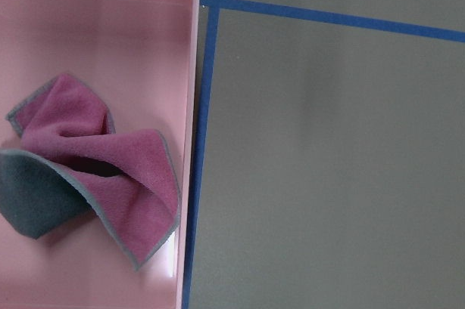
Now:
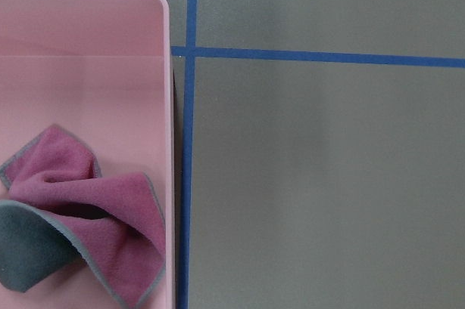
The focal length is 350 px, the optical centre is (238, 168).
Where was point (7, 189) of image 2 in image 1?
[18, 135]
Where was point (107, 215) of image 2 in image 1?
[121, 173]
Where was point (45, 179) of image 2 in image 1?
[60, 132]
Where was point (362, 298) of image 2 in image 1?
[360, 268]
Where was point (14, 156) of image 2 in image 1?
[24, 101]
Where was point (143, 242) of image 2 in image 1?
[154, 200]
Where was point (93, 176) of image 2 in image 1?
[106, 129]
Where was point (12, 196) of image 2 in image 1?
[25, 146]
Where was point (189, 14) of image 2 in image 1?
out of view
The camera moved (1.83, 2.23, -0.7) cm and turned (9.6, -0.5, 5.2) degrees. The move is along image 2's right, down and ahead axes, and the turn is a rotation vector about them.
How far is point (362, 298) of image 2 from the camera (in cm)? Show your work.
In image 1: (360, 268)
Lens distortion: small
Without the rotation = (360, 268) rotated by (-9.6, 0.5, -5.2) degrees = (383, 323)
Shift in y = 323 - 298 = 25 px
Pixels from centre = 323 - 168 = 155 px
Depth = (focal length * move down - pixels from centre * move ahead) / shift = (350 * 2.23 - 155 * (-0.7)) / 25 = (780.5 - (-108.5)) / 25 = 889 / 25 = 35.6 cm
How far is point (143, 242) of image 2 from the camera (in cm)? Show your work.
In image 1: (154, 200)
Lens distortion: small
Without the rotation = (154, 200) rotated by (-9.6, 0.5, -5.2) degrees = (161, 268)
Shift in y = 268 - 242 = 26 px
Pixels from centre = 268 - 168 = 100 px
Depth = (focal length * move down - pixels from centre * move ahead) / shift = (350 * 2.23 - 100 * (-0.7)) / 26 = (780.5 - (-70)) / 26 = 850.5 / 26 = 32.7 cm
